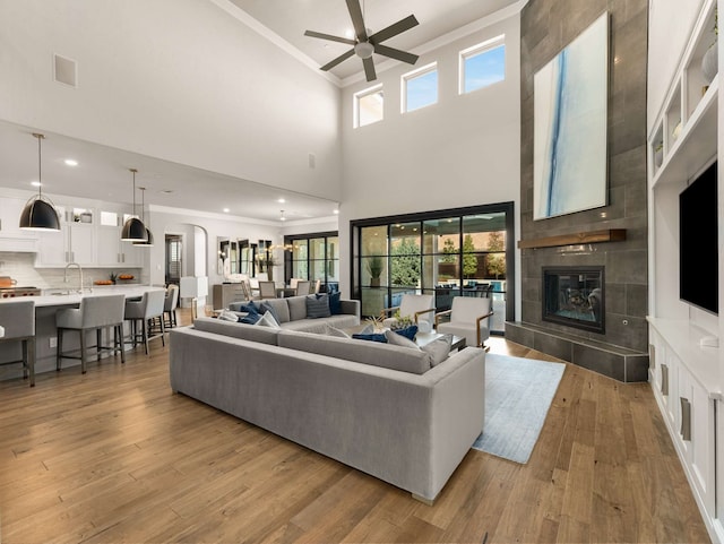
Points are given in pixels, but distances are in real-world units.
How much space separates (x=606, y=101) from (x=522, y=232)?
2101 mm

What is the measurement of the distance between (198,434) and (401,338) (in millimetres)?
1762

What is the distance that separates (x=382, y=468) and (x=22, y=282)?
8586mm

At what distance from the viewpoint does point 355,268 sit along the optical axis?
27.4 feet

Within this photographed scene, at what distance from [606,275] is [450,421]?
3.52m

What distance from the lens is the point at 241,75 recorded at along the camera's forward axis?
5832 millimetres

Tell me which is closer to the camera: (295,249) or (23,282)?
(23,282)

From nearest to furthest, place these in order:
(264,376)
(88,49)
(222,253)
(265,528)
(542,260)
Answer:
(265,528)
(264,376)
(88,49)
(542,260)
(222,253)

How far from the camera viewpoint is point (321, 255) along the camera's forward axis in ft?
38.0

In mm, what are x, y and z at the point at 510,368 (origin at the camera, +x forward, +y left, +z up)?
(4297, -1838, -1188)

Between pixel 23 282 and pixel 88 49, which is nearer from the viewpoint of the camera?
pixel 88 49

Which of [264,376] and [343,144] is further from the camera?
[343,144]

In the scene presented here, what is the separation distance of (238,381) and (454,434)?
5.72 ft

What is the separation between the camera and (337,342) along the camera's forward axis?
242 centimetres

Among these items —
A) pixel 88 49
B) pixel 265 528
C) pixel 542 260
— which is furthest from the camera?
pixel 542 260

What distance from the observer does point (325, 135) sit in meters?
7.73

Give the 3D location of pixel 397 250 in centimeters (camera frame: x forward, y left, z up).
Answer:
(771, -79, 48)

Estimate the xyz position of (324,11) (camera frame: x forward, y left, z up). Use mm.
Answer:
(5723, 624, 4283)

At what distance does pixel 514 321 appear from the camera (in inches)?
234

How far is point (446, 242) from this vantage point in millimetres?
6922

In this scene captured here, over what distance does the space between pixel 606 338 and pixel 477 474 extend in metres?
3.21

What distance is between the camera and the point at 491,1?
5758 mm

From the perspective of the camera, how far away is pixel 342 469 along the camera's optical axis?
2227 mm
